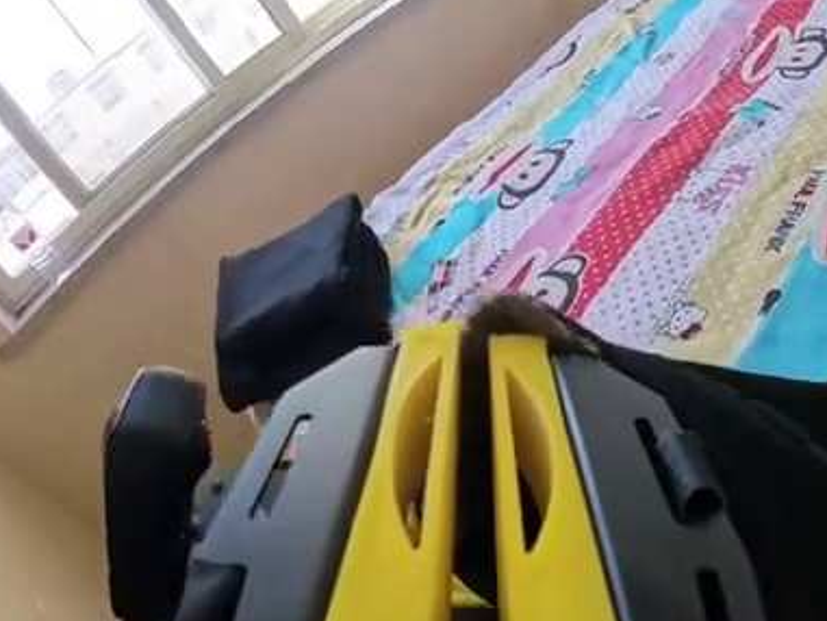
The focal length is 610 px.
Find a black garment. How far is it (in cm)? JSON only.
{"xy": [291, 305], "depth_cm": 83.4}
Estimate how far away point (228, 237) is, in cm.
142.8
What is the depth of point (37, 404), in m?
1.265
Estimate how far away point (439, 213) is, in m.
1.065
